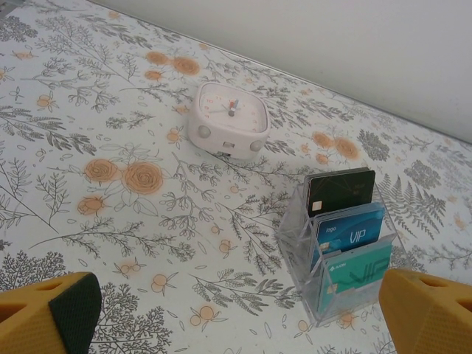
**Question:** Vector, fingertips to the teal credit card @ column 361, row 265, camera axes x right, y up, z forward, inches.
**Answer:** 4.7, -1.9, 7.0

